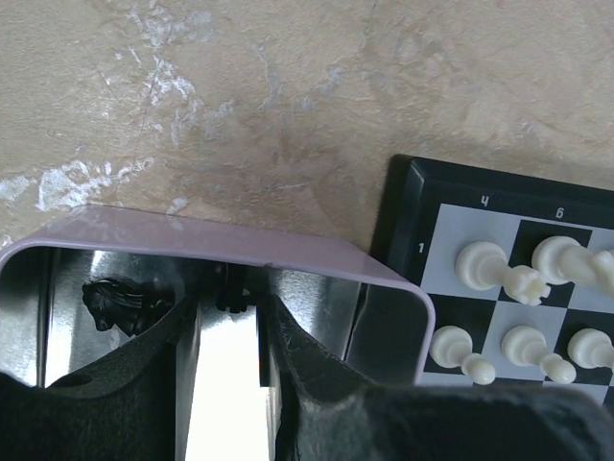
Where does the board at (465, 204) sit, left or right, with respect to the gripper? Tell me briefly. Right for the board.
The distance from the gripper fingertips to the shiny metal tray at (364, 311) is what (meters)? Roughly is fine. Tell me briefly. Around 0.05 m, I'd say.
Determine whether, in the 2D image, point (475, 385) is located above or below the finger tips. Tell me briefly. Point (475, 385) appears below the finger tips in the 2D image.
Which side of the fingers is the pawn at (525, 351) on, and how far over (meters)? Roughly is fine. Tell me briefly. Maybe 0.11 m to the right.
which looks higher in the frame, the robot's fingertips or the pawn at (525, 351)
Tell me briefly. The robot's fingertips are higher in the frame.
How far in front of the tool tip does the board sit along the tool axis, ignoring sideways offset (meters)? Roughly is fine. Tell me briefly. About 0.02 m, forward only.
